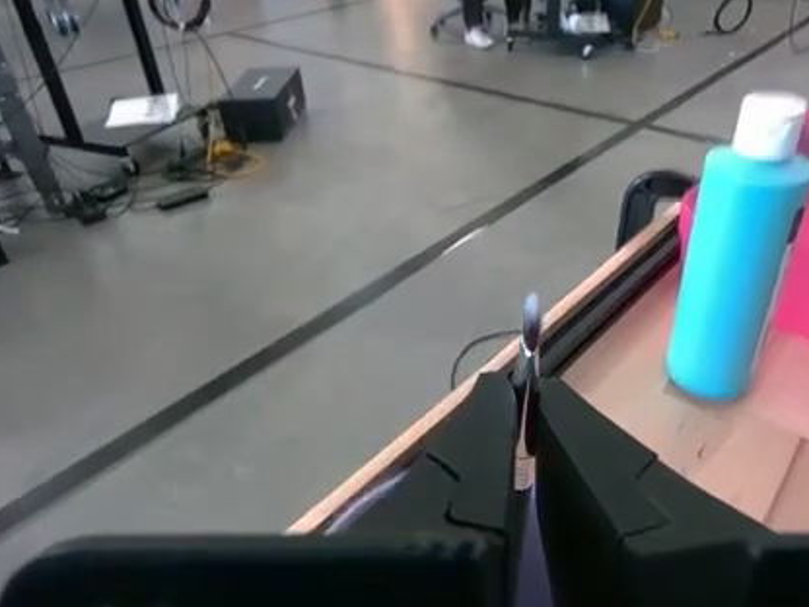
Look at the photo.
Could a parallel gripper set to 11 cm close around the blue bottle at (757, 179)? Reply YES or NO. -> YES.
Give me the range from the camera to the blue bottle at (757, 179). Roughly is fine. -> 28 cm.
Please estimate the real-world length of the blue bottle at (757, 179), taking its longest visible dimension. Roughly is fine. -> 17 cm.
